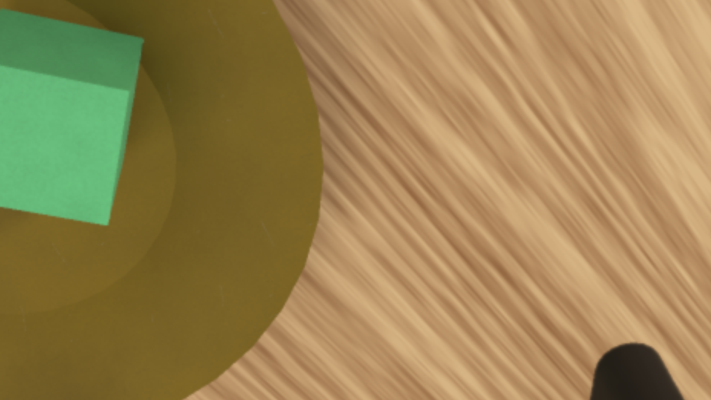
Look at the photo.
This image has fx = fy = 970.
- Give the range difference of the spot at (153, 270) relative to the cube seen at (46, 117). Use centimetres. Just the number.
= 5.8
- Range to the spot at (423, 287) (centimetres)? Just the number.
= 27.1
- Depth estimate for the plate seen at (37, 278), please. Use centimetres. Just the number.
= 25.3
- Camera distance of the spot at (328, 377) (centimetres)? Just the number.
= 28.3
